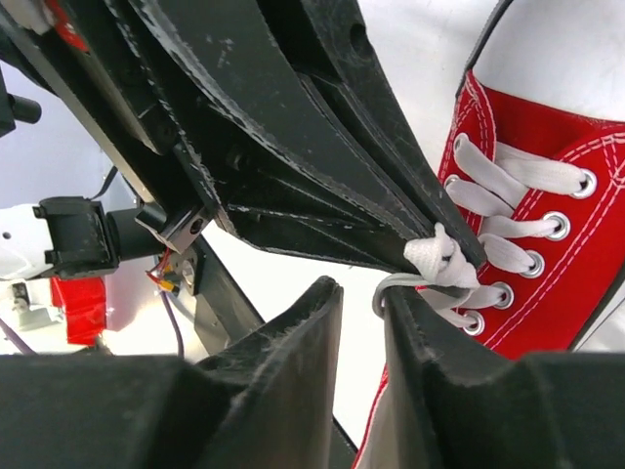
Prompt: So if I just push forward from here, do I pass within 4 centimetres of the red shoe? Answer yes or no.
Response: No.

Prompt: what is distance of the red shoe to the camera
[cm]
Response: Approx. 13.7 centimetres.

